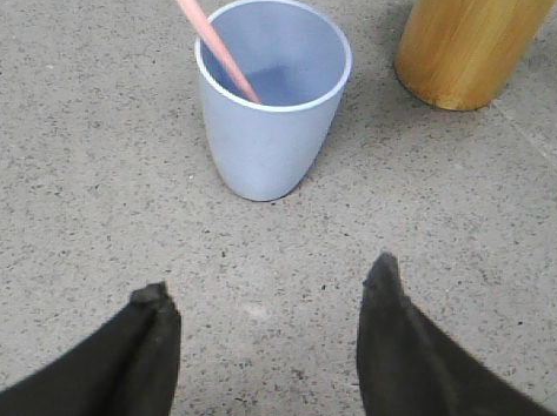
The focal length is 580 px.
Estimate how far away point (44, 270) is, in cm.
32.7
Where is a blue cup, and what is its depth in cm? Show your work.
Pixel: (286, 46)
Opposite edges: (225, 181), (295, 1)
Apparent size = sqrt((295 - 225)^2 + (181 - 1)^2) = 193 px
Real size ≈ 11.0 cm
Distance = focal length * real size / apparent size = 580 * 11.0 / 193 = 33.1 cm
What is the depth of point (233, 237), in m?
0.35
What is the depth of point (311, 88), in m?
0.34
